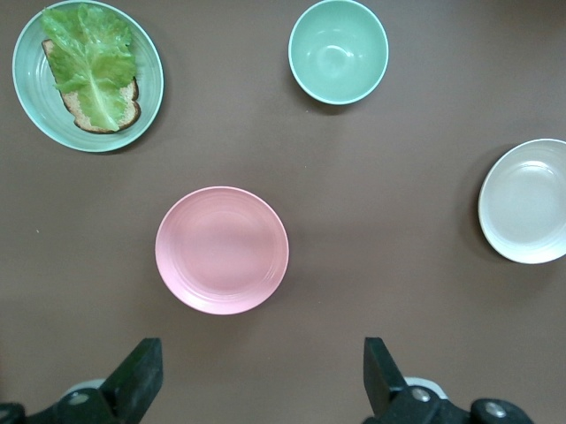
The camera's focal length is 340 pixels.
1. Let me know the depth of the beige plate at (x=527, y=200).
54.8 cm
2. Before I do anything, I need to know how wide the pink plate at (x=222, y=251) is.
19.9 cm
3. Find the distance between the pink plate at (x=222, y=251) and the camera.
53.7 cm
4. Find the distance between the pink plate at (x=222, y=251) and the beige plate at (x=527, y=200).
49.6 cm
